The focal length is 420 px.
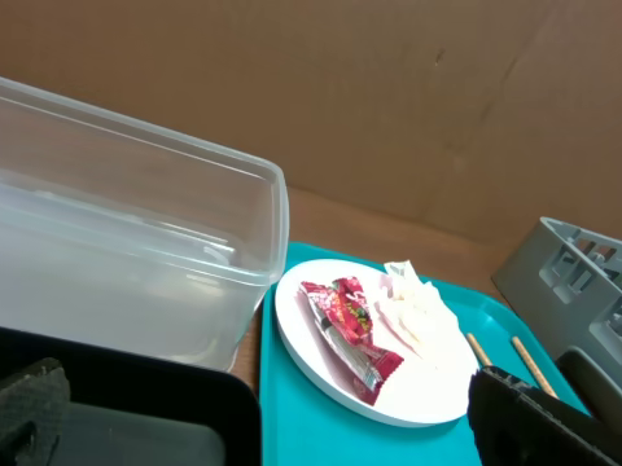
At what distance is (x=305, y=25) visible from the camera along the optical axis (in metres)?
0.512

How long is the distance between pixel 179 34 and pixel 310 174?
0.252 metres

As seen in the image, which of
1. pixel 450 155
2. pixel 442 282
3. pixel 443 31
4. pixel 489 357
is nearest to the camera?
pixel 489 357

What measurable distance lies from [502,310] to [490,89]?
289 mm

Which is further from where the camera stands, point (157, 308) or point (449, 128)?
point (449, 128)

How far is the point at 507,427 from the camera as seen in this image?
0.085 meters

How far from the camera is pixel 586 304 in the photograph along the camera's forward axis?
0.465 metres

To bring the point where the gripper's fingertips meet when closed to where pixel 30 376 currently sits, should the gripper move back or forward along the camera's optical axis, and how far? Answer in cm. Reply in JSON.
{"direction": "back", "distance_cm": 1.8}

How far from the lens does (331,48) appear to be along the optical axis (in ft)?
1.734

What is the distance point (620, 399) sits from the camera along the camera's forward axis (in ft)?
1.327

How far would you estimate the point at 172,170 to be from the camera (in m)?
0.378

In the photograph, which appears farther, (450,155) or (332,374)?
(450,155)

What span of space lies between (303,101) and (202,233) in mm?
250

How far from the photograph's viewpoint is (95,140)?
36.1cm

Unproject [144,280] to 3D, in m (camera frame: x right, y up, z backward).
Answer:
(-0.091, -0.026, -0.222)

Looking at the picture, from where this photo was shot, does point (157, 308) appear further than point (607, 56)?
No

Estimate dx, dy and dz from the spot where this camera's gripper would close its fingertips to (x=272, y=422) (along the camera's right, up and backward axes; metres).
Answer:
(-0.016, -0.091, -0.181)

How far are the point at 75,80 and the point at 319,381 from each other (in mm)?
487

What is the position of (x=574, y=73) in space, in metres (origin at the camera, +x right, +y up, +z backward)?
(0.342, 0.209, -0.579)

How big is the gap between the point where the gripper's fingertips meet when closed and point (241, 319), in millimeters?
169

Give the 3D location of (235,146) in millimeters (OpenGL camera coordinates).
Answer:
(-108, 121, -586)

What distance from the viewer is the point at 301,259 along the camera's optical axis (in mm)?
447

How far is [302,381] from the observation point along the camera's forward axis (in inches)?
12.47

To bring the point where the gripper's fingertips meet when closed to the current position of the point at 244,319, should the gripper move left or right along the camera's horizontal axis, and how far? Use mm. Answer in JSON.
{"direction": "left", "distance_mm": 32}

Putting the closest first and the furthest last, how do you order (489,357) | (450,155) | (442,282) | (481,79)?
(489,357) < (442,282) < (481,79) < (450,155)

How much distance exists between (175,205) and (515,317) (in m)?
0.388

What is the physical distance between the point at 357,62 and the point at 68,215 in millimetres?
386
